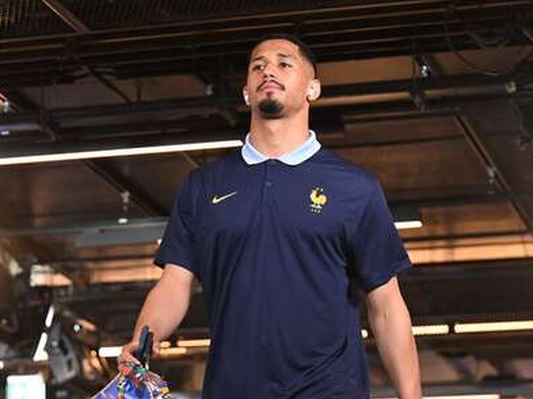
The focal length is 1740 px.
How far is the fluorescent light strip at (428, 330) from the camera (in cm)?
1257.8
